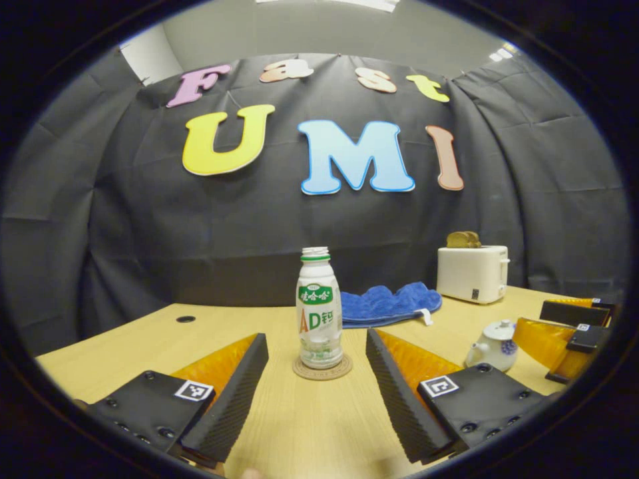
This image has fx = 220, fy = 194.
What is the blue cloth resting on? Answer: The blue cloth is resting on the wooden table.
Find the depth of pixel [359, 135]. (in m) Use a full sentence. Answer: From the viewpoint of this photo, pixel [359, 135] is 0.582 meters away.
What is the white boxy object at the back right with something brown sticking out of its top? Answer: A toaster
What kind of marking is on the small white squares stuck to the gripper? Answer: Black-and-white square tag patterns
